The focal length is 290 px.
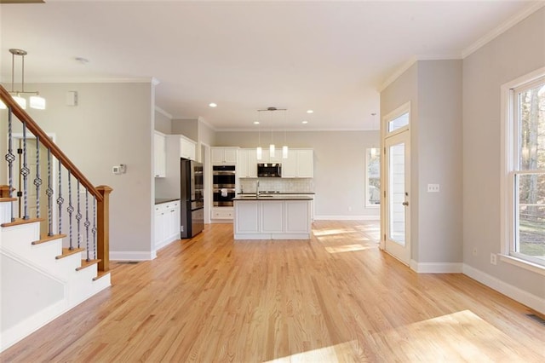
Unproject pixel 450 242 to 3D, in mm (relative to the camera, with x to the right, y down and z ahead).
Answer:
(2370, 809, 3855)

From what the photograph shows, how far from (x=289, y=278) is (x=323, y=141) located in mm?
6346

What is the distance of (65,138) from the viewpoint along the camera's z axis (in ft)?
15.2

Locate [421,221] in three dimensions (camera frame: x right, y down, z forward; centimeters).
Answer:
(199, 53, 386)

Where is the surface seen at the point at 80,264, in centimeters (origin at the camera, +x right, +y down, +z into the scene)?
(-199, 86, 301)

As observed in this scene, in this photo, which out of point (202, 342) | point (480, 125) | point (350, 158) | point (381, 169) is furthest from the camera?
point (350, 158)

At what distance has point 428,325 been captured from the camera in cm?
245

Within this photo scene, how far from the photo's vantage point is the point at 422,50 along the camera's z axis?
3719mm

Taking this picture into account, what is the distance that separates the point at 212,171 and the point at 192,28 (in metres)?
5.74

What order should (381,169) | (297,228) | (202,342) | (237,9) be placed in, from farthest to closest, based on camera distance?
(297,228) → (381,169) → (237,9) → (202,342)

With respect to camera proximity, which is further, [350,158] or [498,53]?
[350,158]

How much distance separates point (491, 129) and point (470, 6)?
1.35m

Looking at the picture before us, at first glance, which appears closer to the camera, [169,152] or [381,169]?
[381,169]

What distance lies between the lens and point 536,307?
271 centimetres

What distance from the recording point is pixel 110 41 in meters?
3.44

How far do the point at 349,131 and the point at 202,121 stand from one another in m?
4.63

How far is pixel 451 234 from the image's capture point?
385 cm

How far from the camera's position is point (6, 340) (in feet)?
7.06

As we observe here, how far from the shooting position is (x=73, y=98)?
4594 mm

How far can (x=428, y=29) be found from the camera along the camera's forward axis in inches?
126

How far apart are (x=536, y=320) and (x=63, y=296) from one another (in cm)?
425

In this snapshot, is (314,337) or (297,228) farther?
(297,228)

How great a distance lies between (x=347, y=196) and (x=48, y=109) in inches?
306
